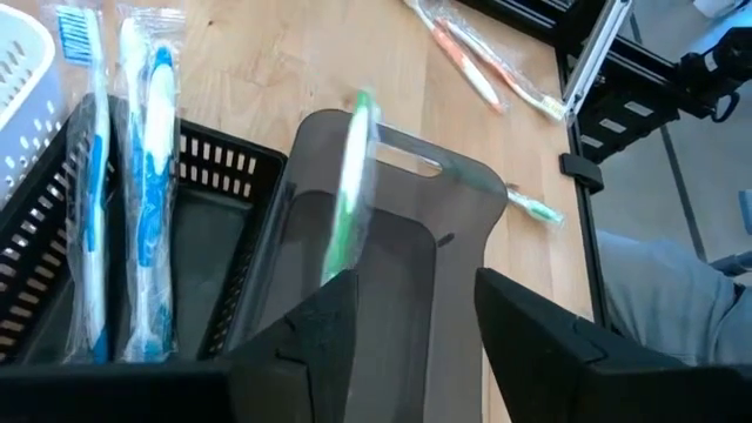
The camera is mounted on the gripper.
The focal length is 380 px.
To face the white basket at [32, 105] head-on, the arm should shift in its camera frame up.
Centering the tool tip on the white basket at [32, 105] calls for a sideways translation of 163 millimeters to the left.
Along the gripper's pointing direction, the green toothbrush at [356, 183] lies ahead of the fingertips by 109 millimeters.
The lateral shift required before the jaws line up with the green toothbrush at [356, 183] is 23 millimeters to the left.
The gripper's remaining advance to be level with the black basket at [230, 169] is 137 millimeters.
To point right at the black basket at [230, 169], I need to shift 104 millimeters to the left and 1 millimeter up.
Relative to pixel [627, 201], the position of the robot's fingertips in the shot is lower.
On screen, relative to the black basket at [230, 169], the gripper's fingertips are lower.
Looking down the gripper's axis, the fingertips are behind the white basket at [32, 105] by 76 millimeters.
